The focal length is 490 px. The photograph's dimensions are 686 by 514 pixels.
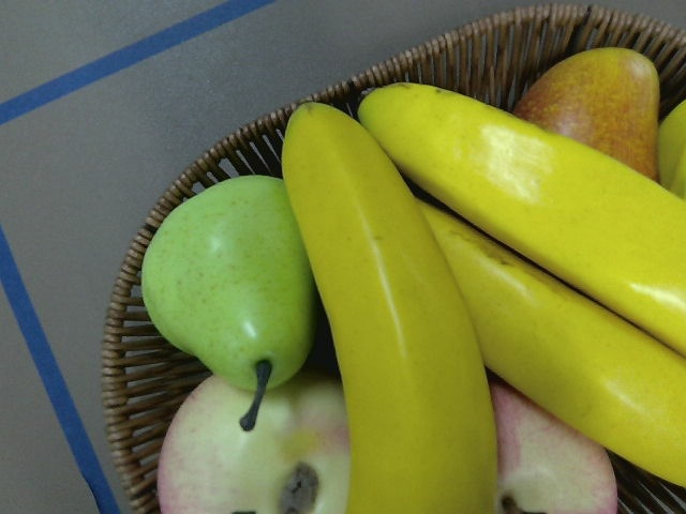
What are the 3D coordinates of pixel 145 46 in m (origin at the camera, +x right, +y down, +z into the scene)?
(-0.100, -0.106, 0.250)

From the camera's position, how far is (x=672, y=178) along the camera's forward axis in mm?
179

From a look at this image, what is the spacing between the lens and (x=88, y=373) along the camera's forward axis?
0.788 ft

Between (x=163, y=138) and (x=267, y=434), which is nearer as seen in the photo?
(x=267, y=434)

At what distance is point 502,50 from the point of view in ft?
0.72

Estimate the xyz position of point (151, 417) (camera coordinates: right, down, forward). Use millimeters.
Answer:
(-81, 68, 208)

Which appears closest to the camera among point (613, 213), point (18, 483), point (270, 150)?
point (613, 213)

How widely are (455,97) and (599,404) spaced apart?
0.364ft

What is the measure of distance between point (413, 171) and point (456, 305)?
55mm

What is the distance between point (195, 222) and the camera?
17.4cm

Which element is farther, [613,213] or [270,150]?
[270,150]

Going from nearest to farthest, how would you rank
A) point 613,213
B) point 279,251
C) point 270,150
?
point 613,213 → point 279,251 → point 270,150

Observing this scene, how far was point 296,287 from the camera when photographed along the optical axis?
0.16 meters

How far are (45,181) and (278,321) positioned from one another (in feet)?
0.55

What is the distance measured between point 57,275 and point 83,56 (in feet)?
0.37

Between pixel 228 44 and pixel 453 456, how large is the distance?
21.8 cm

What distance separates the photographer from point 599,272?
0.15 m

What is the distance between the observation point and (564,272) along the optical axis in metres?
0.15

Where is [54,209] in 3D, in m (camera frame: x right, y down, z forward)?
(-0.143, -0.023, 0.245)

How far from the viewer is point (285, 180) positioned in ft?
0.58

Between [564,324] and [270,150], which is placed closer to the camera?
[564,324]

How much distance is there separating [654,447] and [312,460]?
0.10 m

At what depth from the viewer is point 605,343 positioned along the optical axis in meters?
0.15
